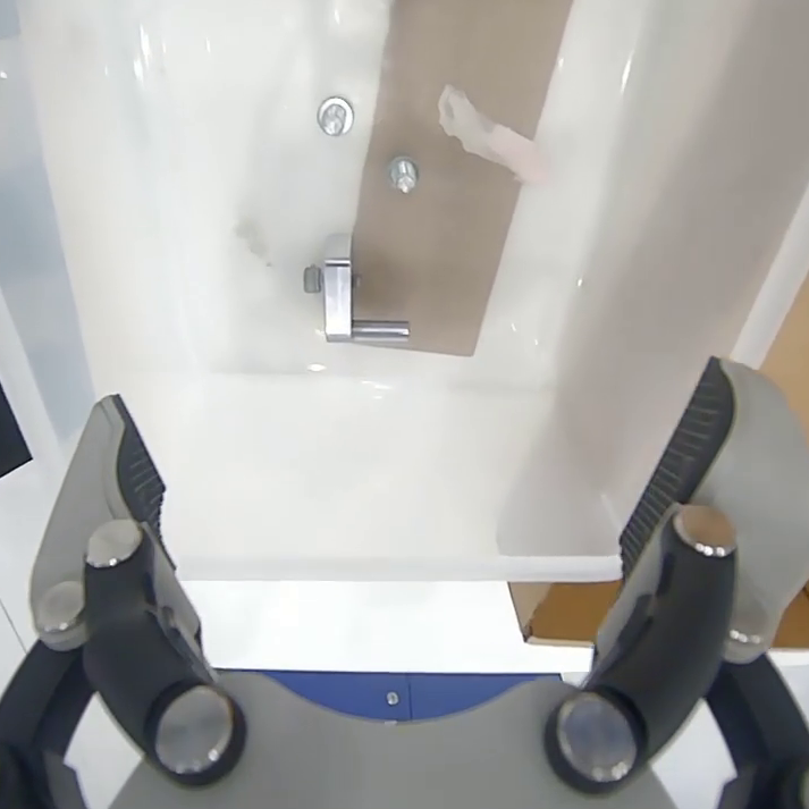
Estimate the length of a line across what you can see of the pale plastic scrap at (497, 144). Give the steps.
Physical size ≈ 4.9 cm
Edges: (438, 104), (544, 176)
Size in pixels = √((544 − 438)² + (176 − 104)²) = 128 px
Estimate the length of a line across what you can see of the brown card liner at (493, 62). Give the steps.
Physical size ≈ 5.8 cm
Edges: (388, 34), (551, 78)
Size in pixels = √((551 − 388)² + (78 − 34)²) = 169 px
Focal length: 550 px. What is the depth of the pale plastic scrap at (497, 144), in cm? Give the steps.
Depth = focal length × physical size ÷ size in pixels = 550 × 4.9 ÷ 128 = 21.1 cm
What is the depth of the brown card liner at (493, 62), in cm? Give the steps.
Depth = focal length × physical size ÷ size in pixels = 550 × 5.8 ÷ 169 = 18.9 cm
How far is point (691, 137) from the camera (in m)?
0.198
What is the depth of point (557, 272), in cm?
23.4
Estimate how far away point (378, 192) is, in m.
0.208
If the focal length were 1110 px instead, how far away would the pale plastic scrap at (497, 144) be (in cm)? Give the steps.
Depth = focal length × physical size ÷ size in pixels = 1110 × 4.9 ÷ 128 = 42.5 cm
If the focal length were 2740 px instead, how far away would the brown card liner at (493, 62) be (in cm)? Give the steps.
Depth = focal length × physical size ÷ size in pixels = 2740 × 5.8 ÷ 169 = 94.0 cm
